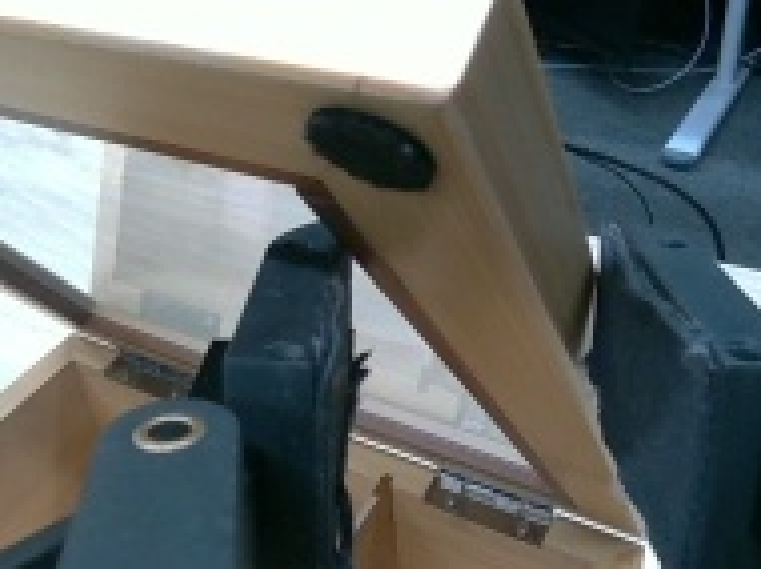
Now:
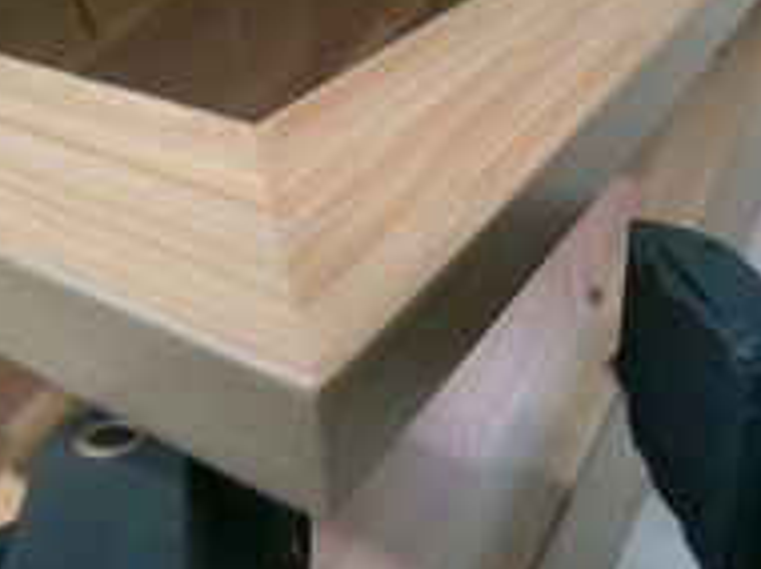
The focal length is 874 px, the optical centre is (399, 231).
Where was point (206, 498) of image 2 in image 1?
on the gripper
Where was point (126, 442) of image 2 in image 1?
on the gripper
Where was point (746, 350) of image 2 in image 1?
on the gripper
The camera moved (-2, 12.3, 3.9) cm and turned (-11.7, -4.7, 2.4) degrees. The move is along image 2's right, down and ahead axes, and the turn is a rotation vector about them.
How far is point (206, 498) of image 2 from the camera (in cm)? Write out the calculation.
Same point in image 1: it moves with the camera, so can't triangulate
Estimated depth: about 7.0 cm
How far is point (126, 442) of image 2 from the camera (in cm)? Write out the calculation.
Same point in image 1: it moves with the camera, so can't triangulate
Estimated depth: about 7.0 cm
